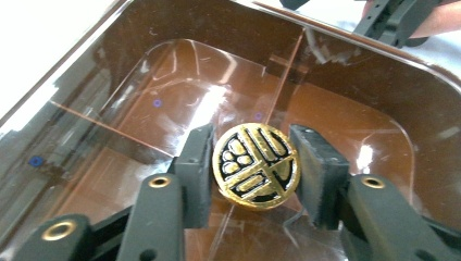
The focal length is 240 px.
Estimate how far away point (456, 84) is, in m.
0.146
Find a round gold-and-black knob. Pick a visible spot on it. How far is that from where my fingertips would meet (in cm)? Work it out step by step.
Where the fingertips would meet: pixel (251, 144), depth ~ 11.2 cm
Round gold-and-black knob: pixel (256, 164), depth ~ 8.9 cm
Forward = object depth - fingertip depth = 8.9 - 11.2 = -2.3 cm
Right of the fingertips ~ -0.1 cm
Down from the fingertips ~ 0.6 cm
Straight-line distance = sqrt(forward**2 + right**2 + down**2) = sqrt((-2.3)**2 + (-0.1)**2 + 0.6**2) = 2.4 cm
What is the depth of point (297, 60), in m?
0.191
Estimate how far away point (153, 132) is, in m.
0.184
